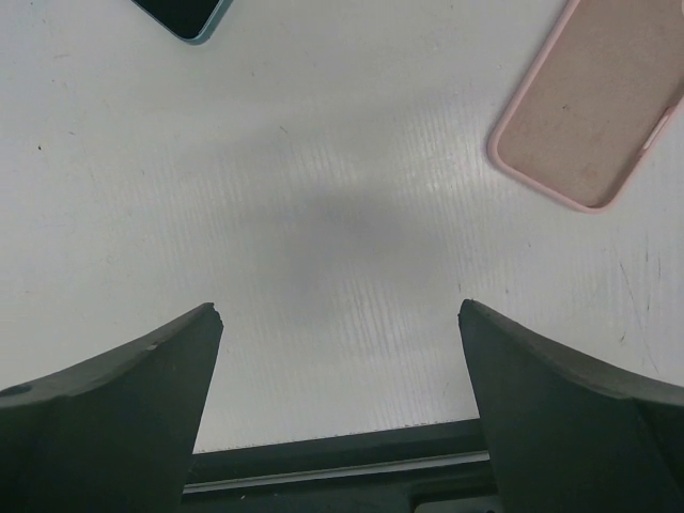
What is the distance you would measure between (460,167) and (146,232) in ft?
0.626

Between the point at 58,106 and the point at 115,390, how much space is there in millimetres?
236

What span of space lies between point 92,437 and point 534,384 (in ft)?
0.294

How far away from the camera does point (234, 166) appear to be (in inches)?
9.56

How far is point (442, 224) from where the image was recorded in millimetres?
239

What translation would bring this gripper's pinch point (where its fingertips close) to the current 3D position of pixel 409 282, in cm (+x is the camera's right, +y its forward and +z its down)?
(4.1, 9.8, -0.5)

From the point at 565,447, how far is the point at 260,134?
8.34 inches

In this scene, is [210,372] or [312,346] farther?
[312,346]

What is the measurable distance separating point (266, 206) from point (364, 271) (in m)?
0.070

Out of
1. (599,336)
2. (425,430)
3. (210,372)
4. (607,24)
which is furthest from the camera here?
(425,430)

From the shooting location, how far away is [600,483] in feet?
0.232

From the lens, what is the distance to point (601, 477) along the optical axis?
0.070 metres

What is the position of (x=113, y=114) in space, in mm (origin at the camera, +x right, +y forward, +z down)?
(-135, 243, -86)

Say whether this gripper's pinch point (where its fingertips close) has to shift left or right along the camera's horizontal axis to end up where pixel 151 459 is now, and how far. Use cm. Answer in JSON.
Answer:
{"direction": "left", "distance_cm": 4.3}

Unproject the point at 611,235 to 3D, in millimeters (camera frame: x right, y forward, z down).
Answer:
(150, 231, -15)

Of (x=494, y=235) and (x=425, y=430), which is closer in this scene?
(x=494, y=235)

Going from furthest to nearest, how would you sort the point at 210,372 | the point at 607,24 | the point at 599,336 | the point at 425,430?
the point at 425,430 → the point at 599,336 → the point at 607,24 → the point at 210,372

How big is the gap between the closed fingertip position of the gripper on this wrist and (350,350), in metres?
0.117

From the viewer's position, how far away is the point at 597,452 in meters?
0.070

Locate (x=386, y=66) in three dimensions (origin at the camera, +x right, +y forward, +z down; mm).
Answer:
(23, 223, -105)

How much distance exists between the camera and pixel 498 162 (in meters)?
0.227

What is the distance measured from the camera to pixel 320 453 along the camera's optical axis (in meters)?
0.277

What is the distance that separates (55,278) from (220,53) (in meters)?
0.178

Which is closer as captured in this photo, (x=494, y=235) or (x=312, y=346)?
(x=494, y=235)

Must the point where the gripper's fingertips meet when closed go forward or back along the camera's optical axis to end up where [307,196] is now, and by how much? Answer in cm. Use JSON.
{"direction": "forward", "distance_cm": 9.3}

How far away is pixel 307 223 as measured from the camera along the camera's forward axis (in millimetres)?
246

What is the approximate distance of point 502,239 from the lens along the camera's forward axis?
23.7 cm
